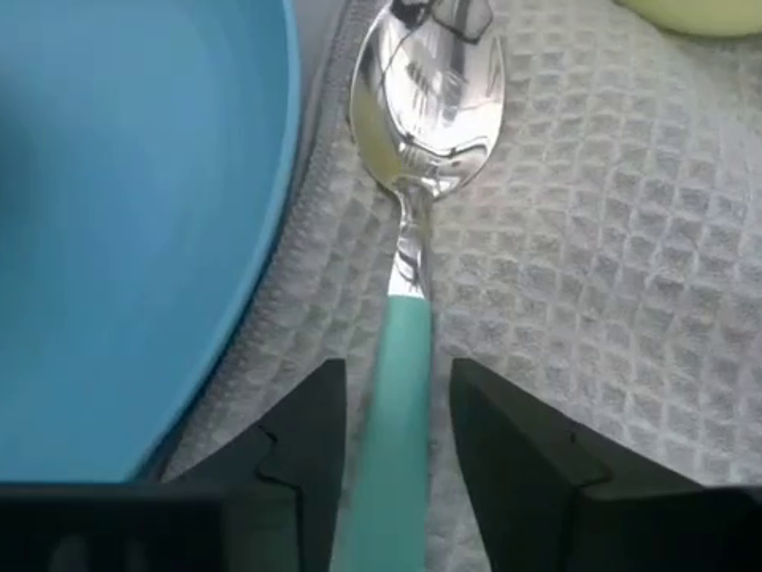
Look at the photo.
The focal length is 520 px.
The side of the gripper that the grey cloth at x=645, y=239 is on is the right.
The spoon at x=408, y=150 lies roughly six centimetres from the fingertips.
Only counting the approach direction, the grey cloth at x=645, y=239 is forward of the fingertip plane by two centimetres.
